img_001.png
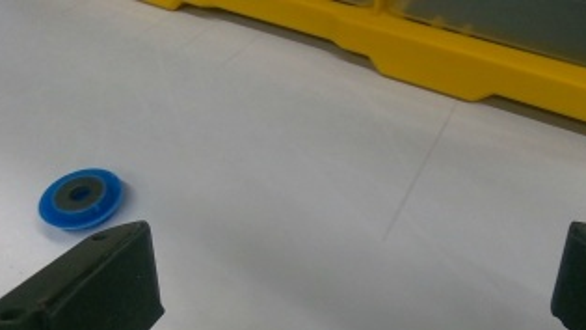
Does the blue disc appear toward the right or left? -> left
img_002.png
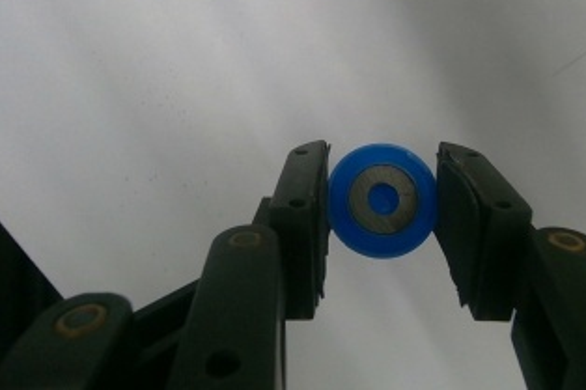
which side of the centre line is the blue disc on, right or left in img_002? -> right
